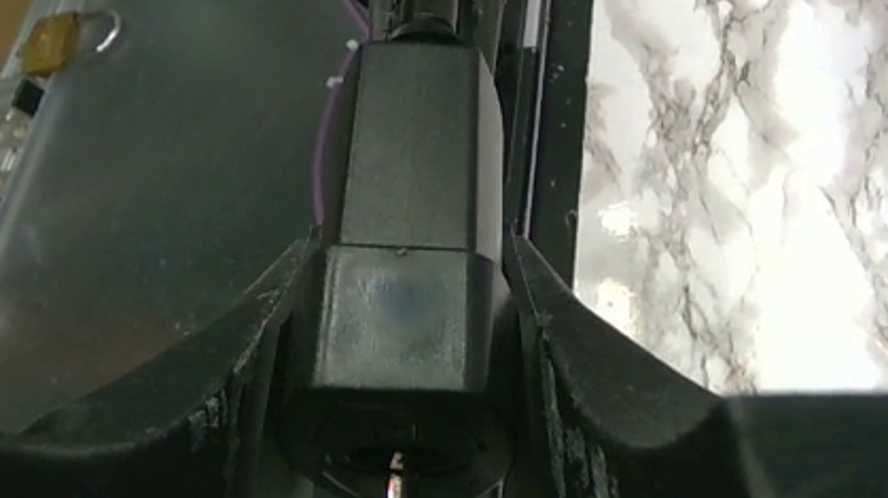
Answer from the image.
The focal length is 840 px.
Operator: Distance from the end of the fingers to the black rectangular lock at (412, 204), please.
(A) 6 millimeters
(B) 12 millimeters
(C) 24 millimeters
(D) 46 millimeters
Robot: D
